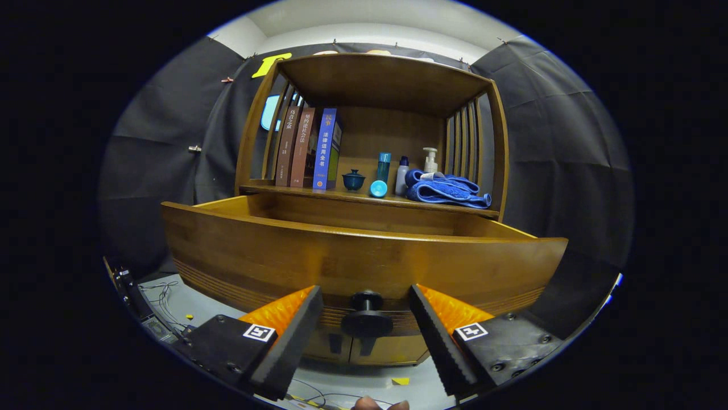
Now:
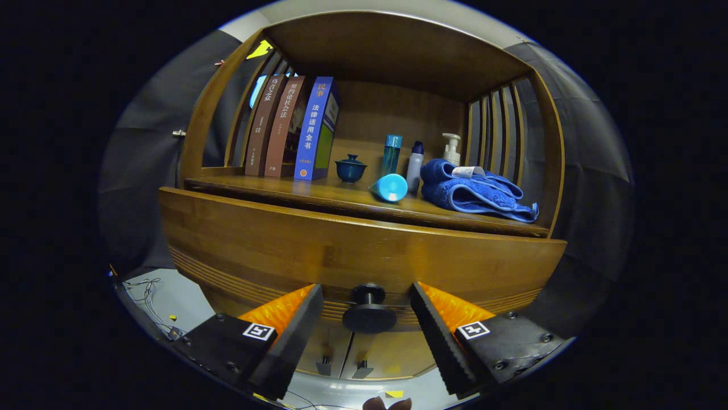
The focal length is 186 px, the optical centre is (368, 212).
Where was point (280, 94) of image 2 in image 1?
[298, 123]
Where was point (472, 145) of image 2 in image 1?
[449, 154]
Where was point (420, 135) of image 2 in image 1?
[407, 150]
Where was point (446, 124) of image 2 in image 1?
[428, 139]
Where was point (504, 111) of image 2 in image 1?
[469, 124]
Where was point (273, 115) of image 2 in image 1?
[294, 140]
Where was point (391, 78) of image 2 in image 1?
[381, 104]
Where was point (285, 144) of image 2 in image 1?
[305, 162]
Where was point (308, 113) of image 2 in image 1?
[320, 139]
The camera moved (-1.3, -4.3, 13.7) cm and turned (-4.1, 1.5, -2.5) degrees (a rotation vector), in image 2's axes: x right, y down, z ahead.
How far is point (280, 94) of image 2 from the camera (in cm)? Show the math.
In image 1: (298, 123)
Lens distortion: too large to triangulate
Depth by eye: about 28.0 cm
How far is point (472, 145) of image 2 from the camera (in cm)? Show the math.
In image 1: (449, 154)
Lens distortion: too large to triangulate
Depth by eye: about 43.6 cm
